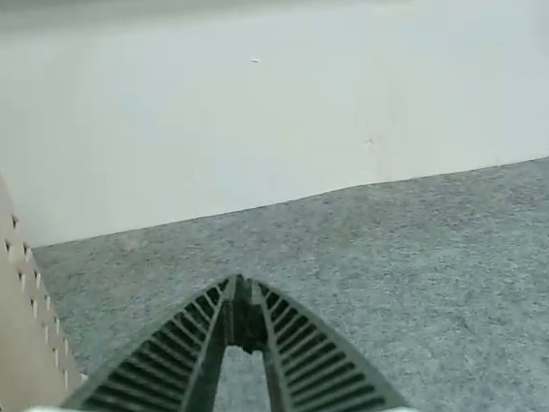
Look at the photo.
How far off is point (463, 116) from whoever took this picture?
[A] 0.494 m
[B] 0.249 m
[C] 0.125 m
A

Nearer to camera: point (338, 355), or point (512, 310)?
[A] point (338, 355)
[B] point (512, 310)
A

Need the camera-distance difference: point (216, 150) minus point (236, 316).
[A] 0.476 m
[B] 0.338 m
B

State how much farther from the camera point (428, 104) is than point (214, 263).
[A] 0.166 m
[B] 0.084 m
B

